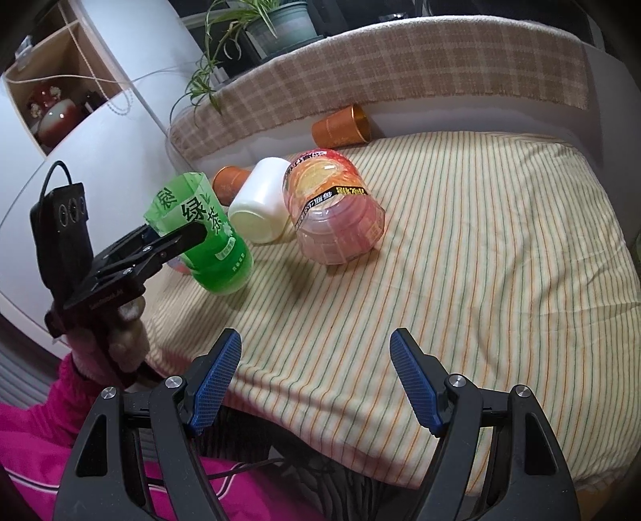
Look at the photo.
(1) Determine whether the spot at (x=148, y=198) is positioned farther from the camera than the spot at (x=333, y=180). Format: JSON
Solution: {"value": true}
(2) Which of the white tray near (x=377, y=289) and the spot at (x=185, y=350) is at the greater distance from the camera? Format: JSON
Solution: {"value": null}
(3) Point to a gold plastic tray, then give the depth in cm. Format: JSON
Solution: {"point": null, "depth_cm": null}
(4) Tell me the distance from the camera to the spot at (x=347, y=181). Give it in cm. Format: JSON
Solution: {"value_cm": 19.1}
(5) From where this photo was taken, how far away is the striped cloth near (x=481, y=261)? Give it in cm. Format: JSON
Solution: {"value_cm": 17.3}
